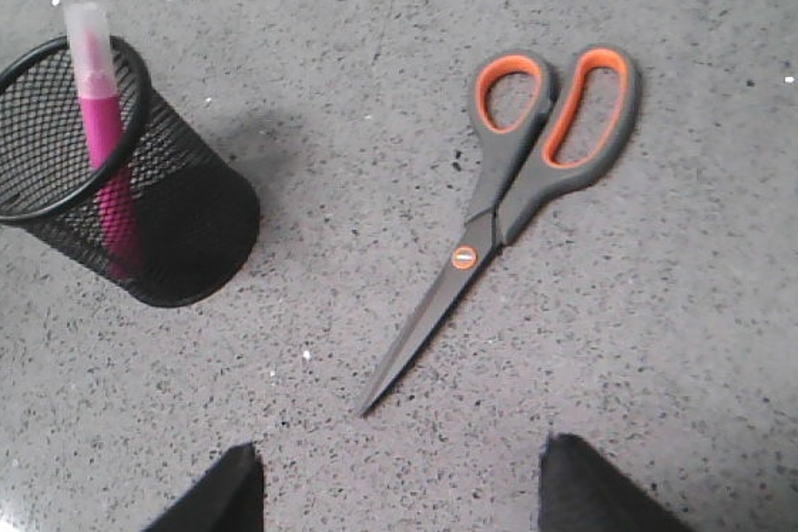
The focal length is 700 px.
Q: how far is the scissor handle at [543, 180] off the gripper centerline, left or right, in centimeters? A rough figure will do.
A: 6cm right
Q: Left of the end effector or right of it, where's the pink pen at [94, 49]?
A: left
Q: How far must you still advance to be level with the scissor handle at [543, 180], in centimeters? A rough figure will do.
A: ~20cm
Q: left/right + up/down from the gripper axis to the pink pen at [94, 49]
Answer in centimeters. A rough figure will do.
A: 12cm left, 7cm up
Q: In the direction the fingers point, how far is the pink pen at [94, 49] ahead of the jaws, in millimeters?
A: ~200mm
